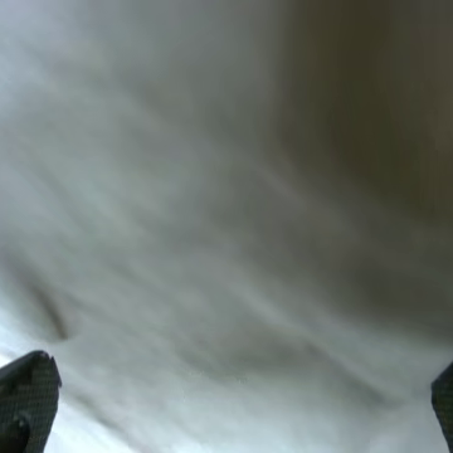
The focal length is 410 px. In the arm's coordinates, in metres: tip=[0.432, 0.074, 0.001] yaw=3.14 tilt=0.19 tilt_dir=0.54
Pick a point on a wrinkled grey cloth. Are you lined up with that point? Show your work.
Wrinkled grey cloth: pixel (244, 199)
Spot straight below the gripper: (251, 343)
Gap right in the image ≈ -0.001 m
Gap up in the image ≈ 0.041 m
Image right, in the arm's axes = (cos(yaw), sin(yaw)) = (cos(3.14), sin(3.14)) = (-1.000, 0.002)
Image up, in the arm's axes = (-sin(yaw), cos(yaw)) = (-0.002, -1.000)
Move = gap right × image right + gap up × image up = -0.001 × (-1.000, 0.002) + 0.041 × (-0.002, -1.000) = (0.001, -0.041) m
Goal = tip + move = (0.432, 0.074) + (0.001, -0.041) = (0.433, 0.033) m
Distance to move = √(0.001² + (-0.041)²) = 0.041 m
Lined up (within 0.02 m)? 0.041 ≥ 0.02, so no
